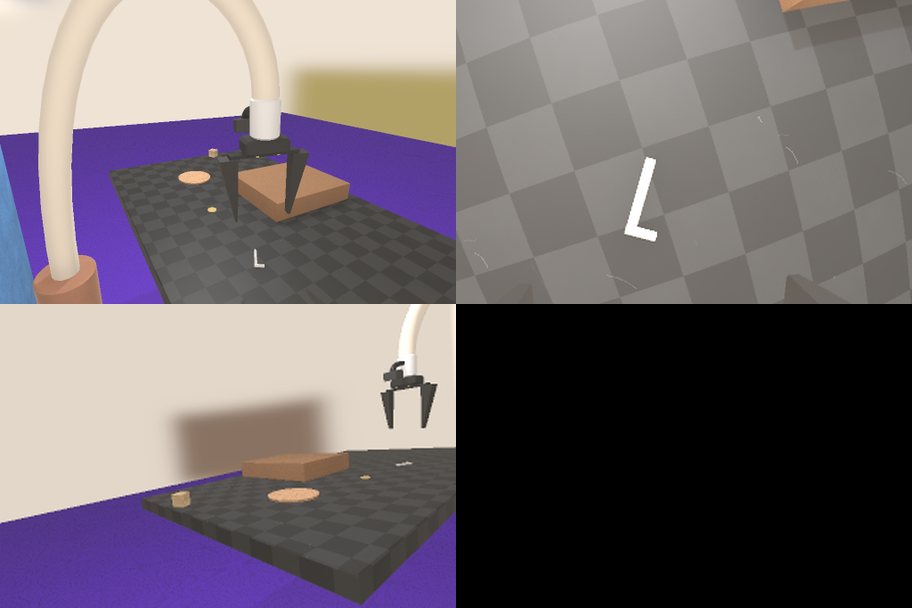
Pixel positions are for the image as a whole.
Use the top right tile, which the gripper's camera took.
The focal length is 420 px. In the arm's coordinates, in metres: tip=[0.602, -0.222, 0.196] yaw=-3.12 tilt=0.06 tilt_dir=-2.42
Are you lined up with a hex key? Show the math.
Hex key: at (639, 204)
Where the gripper would land: (640, 229)
Gap right in the image ≈ -0.001 m
Gap up in the image ≈ 0.015 m
Image right, in the arm's axes = (cos(yaw), sin(yaw)) = (cos(-3.12), sin(-3.12)) = (-1.000, -0.022)
Image up, in the arm's axes = (-sin(yaw), cos(yaw)) = (0.022, -1.000)
Move = gap right × image right + gap up × image up = -0.001 × (-1.000, -0.022) + 0.015 × (0.022, -1.000) = (0.001, -0.015) m
Target = tip + move = (0.602, -0.222) + (0.001, -0.015) = (0.603, -0.237) m
Distance to move = √(0.001² + (-0.015)²) = 0.015 m
Lined up (within 0.02 m)? 0.015 < 0.02, so yes
